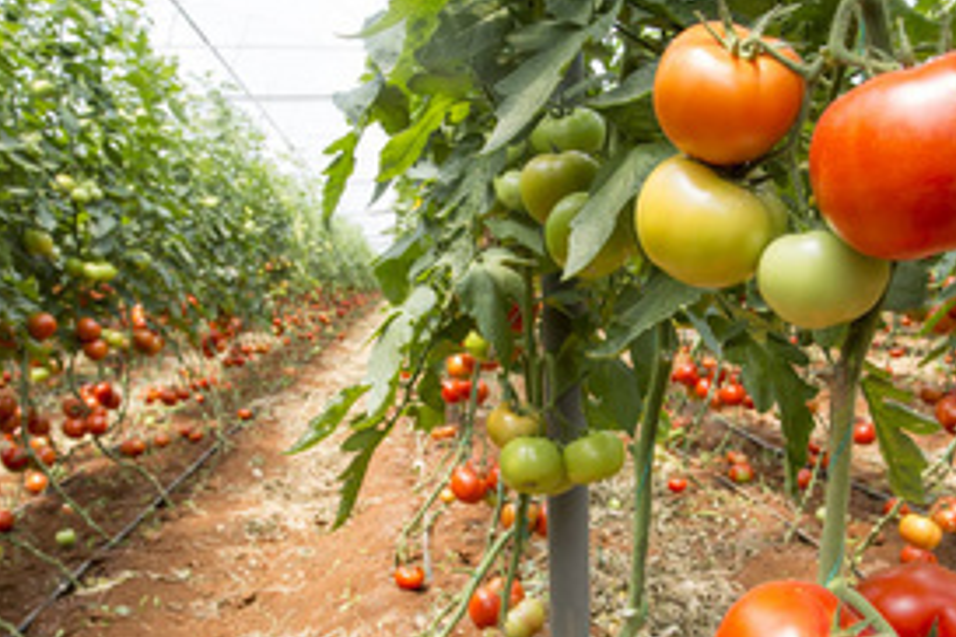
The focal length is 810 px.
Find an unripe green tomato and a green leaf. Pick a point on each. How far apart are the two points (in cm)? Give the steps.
Unripe green tomato: pixel (821, 281), depth ~ 30.7 cm
Green leaf: pixel (898, 435), depth ~ 48.6 cm
Gap in the image plane ~ 12.0 cm
Depth gap = 48.6 - 30.7 = 17.9 cm
Distance = sqrt(gap in the image plane**2 + depth gap**2) = sqrt(12.0**2 + 17.9**2) = 21.6 cm
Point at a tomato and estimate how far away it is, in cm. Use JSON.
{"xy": [940, 155], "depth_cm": 26.3}
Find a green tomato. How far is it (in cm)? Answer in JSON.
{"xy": [702, 225], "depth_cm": 33.4}
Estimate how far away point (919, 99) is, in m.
0.27
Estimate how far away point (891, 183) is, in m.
0.27
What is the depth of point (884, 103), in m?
0.27
